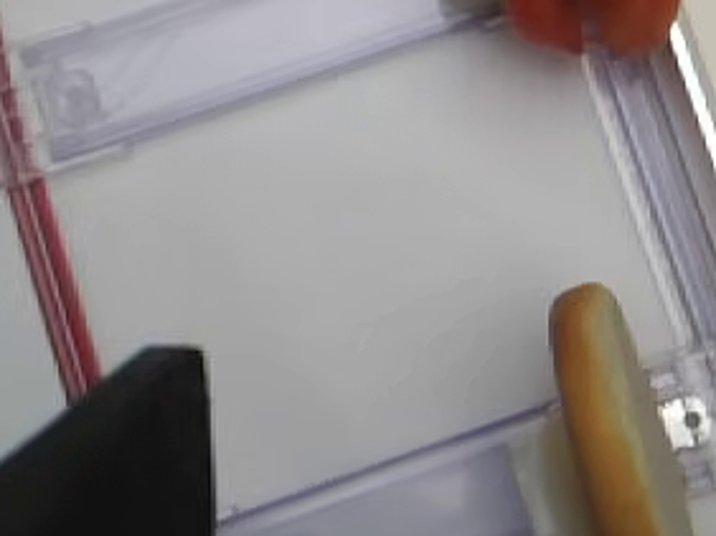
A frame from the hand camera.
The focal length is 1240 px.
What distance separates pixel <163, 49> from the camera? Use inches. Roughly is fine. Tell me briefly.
I'd say 14 inches.
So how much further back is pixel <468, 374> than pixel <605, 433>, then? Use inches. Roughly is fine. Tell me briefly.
4 inches, approximately.
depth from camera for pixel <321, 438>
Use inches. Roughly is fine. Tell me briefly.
14 inches or so.
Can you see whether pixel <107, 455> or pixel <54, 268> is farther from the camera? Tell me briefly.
My answer is pixel <54, 268>.
